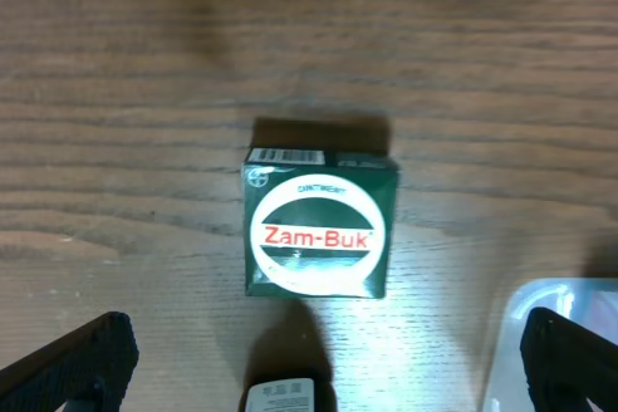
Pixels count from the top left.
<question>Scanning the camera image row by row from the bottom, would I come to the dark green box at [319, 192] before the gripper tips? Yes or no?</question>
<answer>No</answer>
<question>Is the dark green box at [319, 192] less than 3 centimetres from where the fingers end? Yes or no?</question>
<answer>No</answer>
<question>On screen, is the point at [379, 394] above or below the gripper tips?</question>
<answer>Below</answer>
